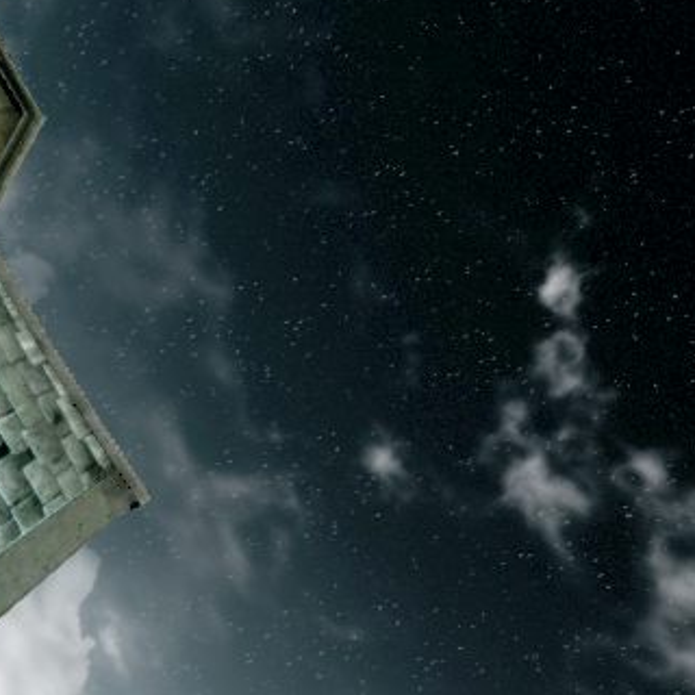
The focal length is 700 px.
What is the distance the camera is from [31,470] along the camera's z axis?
10504 millimetres

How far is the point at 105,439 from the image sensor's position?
1228 cm

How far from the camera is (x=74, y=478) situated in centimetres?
1129

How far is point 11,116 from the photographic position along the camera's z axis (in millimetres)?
10763

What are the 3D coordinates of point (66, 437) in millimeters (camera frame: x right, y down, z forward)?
(-5415, 1601, 11529)

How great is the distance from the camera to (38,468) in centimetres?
1065

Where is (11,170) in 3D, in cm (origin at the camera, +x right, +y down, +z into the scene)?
(-571, -281, 1020)

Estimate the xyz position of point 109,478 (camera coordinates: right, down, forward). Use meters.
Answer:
(-4.79, 2.40, 12.01)

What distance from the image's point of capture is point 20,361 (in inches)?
446

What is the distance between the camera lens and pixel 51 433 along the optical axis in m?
11.2

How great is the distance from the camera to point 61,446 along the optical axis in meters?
11.3

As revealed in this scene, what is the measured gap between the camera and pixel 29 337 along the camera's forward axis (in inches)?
463
